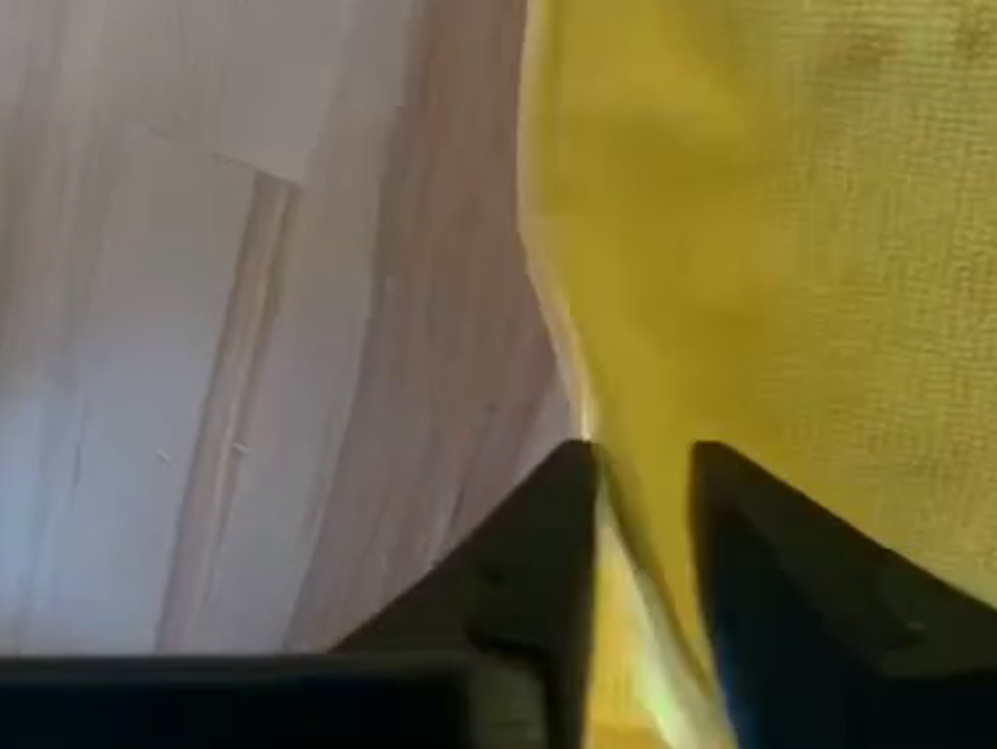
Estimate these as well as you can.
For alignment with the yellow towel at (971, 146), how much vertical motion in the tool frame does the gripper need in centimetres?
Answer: 3.9 up
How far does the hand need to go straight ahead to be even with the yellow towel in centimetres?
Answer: 2.6
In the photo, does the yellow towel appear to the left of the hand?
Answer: no
